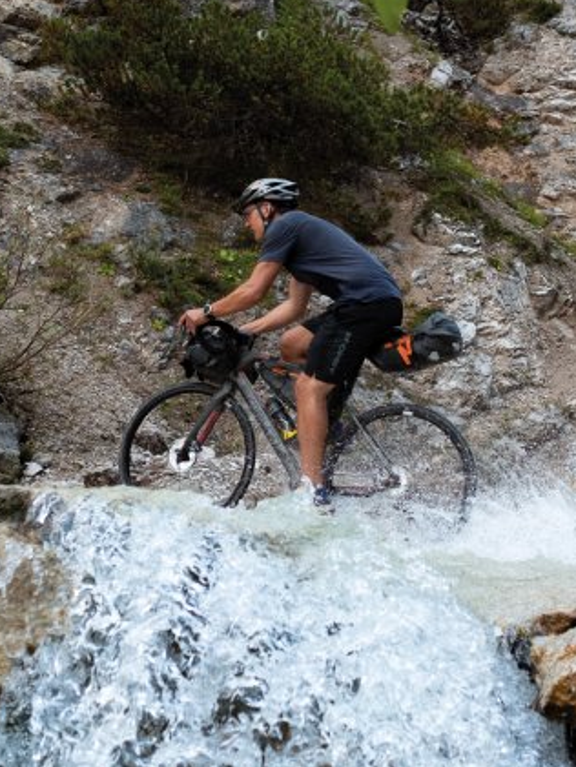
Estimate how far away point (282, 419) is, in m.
6.262
